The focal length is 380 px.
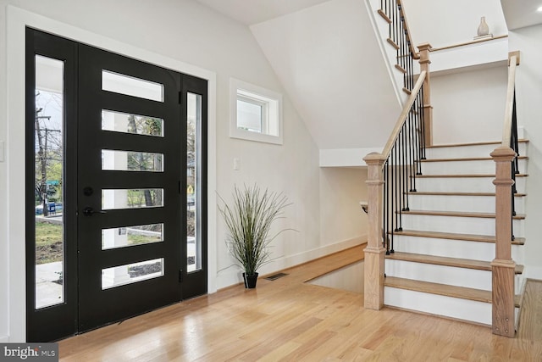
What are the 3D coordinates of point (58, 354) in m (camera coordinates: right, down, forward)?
(-1.28, 1.05, 2.28)

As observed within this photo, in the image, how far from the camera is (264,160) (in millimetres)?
4281

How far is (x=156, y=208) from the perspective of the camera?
3.13m

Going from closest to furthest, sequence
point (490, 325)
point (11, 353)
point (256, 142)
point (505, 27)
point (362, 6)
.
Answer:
point (11, 353) → point (490, 325) → point (362, 6) → point (256, 142) → point (505, 27)

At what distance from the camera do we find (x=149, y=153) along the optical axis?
3.09m

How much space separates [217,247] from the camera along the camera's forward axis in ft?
12.1

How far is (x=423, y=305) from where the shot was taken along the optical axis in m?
2.95

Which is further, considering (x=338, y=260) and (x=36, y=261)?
(x=338, y=260)

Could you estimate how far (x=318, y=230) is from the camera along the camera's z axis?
5.25 m

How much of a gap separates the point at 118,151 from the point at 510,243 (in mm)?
2868

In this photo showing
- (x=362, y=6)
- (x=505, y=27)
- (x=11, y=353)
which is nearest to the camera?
(x=11, y=353)

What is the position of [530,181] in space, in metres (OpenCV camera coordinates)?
(2.80, 0.00, 4.08)

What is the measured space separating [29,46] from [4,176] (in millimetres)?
823

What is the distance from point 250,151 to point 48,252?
7.12 ft

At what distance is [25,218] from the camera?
233 centimetres

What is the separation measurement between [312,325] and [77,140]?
2122mm

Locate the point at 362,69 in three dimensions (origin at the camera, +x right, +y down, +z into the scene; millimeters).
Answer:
(939, -1152, 3902)

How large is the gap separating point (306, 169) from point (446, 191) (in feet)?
5.71

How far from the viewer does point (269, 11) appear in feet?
12.0

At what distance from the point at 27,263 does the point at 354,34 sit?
3252 mm

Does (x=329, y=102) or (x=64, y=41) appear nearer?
(x=64, y=41)

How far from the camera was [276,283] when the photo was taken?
393 centimetres

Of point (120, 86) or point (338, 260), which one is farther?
point (338, 260)
